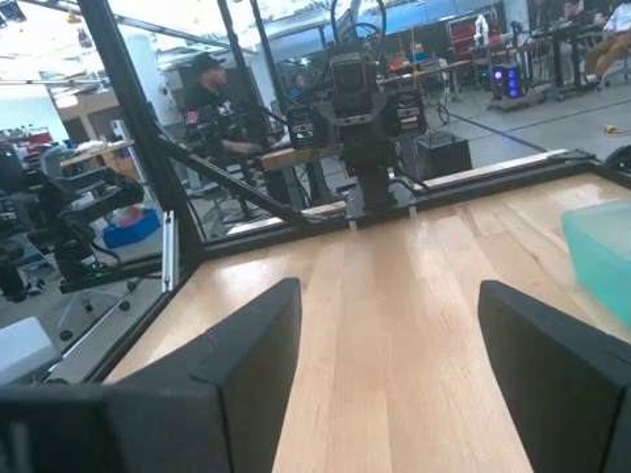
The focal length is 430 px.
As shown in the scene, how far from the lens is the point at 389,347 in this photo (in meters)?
0.41

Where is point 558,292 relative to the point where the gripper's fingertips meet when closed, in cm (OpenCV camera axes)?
(22.3, 3.7, 29.8)

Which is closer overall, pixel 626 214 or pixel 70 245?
pixel 626 214

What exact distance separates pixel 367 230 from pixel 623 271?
459 millimetres

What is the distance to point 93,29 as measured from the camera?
2.345 feet

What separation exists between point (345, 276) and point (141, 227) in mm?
4247

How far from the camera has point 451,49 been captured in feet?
14.82

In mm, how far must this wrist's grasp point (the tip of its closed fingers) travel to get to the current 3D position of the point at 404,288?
414

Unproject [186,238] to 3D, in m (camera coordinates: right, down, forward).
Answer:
(-0.235, 0.004, 0.810)

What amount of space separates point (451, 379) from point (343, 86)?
15.68 inches

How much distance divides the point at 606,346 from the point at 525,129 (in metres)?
4.68

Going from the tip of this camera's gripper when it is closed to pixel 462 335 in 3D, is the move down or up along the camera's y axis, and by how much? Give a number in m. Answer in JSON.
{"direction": "down", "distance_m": 0.074}

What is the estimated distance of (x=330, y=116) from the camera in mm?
569

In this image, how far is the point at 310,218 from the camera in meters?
0.79

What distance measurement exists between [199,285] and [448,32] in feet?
15.36

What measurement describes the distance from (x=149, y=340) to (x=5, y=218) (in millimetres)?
477

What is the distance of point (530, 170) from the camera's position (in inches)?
29.70

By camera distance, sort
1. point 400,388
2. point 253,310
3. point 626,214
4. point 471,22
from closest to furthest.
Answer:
point 253,310
point 400,388
point 626,214
point 471,22

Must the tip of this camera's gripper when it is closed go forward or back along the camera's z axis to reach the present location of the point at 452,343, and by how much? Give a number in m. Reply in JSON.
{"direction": "forward", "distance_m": 0.275}

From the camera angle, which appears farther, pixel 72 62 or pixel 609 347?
pixel 72 62

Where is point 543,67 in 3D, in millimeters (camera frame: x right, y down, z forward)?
(2600, -1931, 4615)

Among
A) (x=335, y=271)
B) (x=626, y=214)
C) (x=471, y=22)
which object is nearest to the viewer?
(x=626, y=214)

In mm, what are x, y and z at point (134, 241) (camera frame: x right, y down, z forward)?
(-1796, 46, 4454)

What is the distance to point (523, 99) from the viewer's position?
15.439 feet

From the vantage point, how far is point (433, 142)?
8.532 ft

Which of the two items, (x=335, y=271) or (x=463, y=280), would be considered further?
(x=335, y=271)

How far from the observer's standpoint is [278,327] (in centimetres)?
8.4
